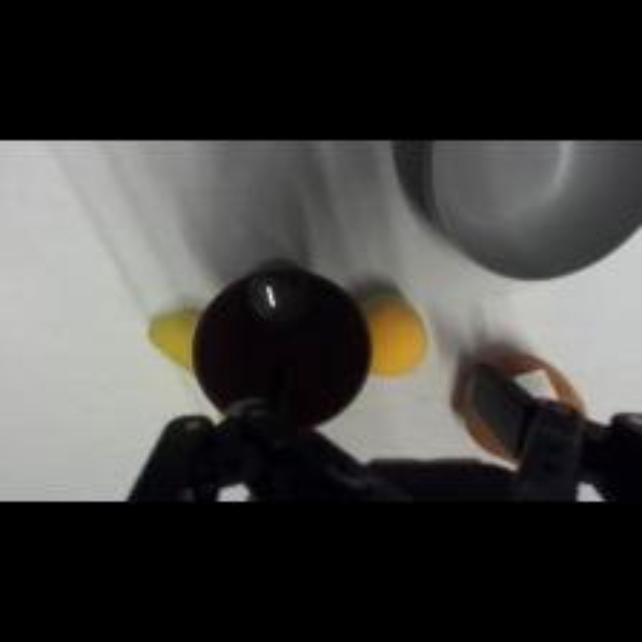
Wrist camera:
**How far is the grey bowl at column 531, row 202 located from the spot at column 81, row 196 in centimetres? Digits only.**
35.7

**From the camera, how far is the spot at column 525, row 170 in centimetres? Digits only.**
28.2

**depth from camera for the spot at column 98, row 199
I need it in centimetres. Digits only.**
26.3

